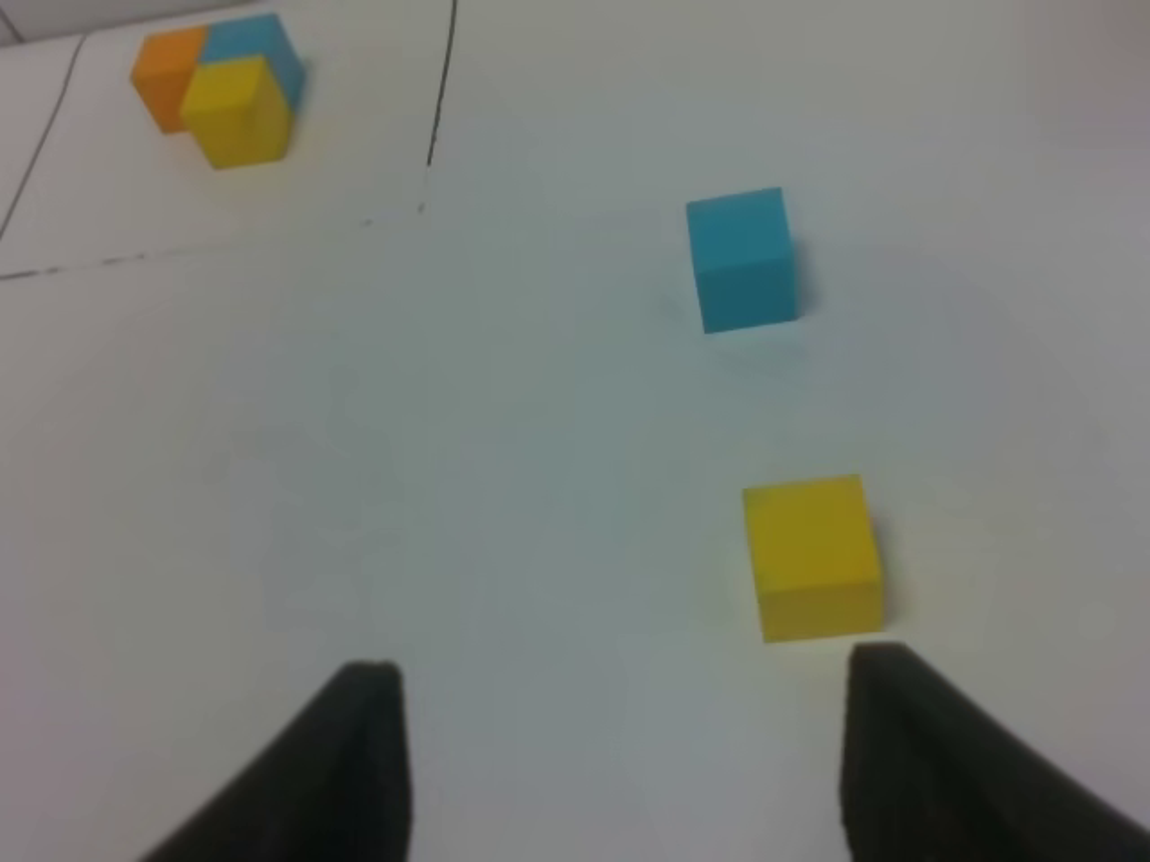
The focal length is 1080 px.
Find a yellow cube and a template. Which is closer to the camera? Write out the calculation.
Yellow cube: pixel (813, 557), depth ≈ 35.5 cm
Template: pixel (223, 88), depth ≈ 55.4 cm
Depths: 35.5 < 55.4
Closer to the camera: yellow cube
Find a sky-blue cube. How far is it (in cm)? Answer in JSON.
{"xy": [741, 259], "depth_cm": 43.1}
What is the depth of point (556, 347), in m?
0.47
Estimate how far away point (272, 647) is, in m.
0.41
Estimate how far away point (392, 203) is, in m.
0.55
